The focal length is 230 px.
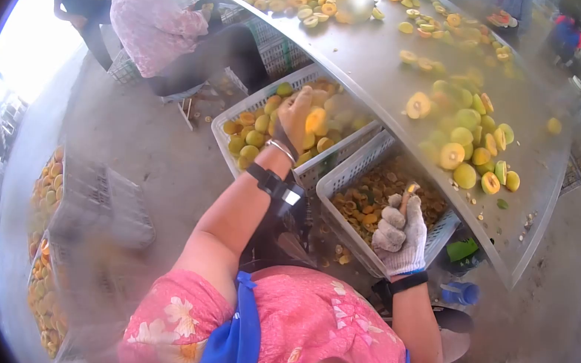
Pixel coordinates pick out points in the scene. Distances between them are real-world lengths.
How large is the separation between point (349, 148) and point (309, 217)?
1.034 ft

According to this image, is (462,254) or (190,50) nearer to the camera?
(462,254)

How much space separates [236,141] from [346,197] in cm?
41.4

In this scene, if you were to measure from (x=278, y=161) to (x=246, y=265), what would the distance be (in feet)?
0.765

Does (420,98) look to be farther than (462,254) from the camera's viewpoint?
No

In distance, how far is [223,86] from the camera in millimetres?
1182

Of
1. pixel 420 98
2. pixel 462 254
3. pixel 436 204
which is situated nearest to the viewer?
pixel 420 98

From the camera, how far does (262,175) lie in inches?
15.03

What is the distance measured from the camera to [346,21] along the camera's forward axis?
2.319 ft

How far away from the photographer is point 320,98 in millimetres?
446

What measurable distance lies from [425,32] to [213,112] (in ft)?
3.510

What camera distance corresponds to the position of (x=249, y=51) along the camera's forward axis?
2.707 feet

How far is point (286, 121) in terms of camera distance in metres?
0.396

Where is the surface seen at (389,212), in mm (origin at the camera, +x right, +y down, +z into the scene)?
(171, 54, 366)

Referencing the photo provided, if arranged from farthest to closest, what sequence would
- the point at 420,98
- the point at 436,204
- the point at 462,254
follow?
the point at 436,204
the point at 462,254
the point at 420,98

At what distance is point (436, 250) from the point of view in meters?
0.489

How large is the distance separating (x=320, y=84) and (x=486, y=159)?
643 mm

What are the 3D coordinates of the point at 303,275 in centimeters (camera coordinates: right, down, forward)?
(1.9, 16.1, 36.6)

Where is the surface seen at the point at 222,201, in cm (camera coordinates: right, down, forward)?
(-11.1, 3.2, 36.0)

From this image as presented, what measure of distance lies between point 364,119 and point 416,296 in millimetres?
574

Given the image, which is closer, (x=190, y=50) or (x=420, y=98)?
(x=420, y=98)

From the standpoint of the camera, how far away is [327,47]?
67.1 cm

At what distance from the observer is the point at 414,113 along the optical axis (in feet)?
1.603
